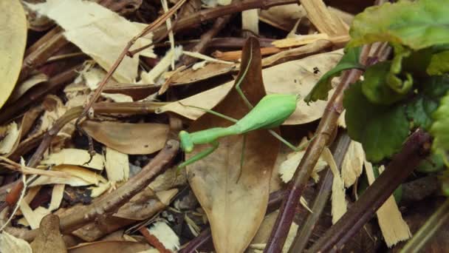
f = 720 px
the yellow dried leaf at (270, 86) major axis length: 95 millimetres
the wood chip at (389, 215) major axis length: 40 millimetres
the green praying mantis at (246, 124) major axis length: 57 millimetres
